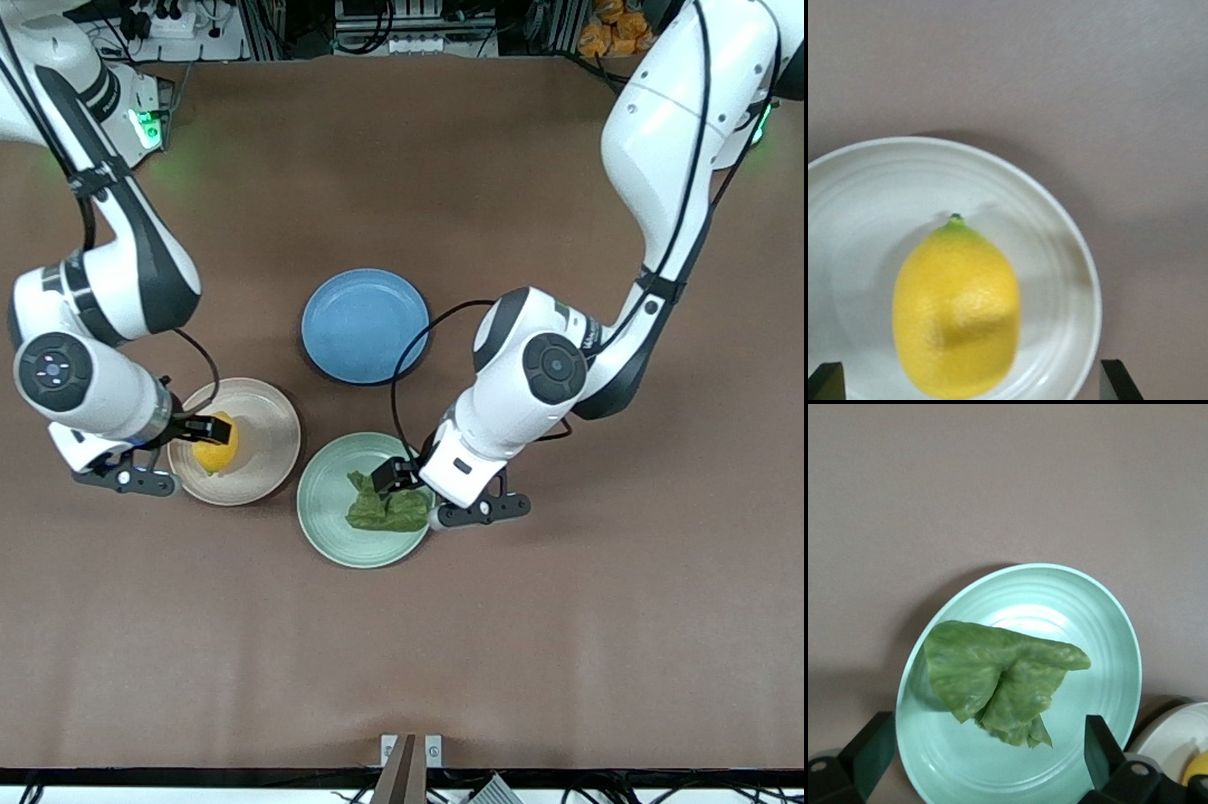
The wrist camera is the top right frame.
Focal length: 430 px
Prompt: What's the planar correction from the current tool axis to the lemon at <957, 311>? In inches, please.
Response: Translate 0.3 in to the left and 0.4 in up.

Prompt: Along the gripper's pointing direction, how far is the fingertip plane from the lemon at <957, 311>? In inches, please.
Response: Roughly 1.2 in.

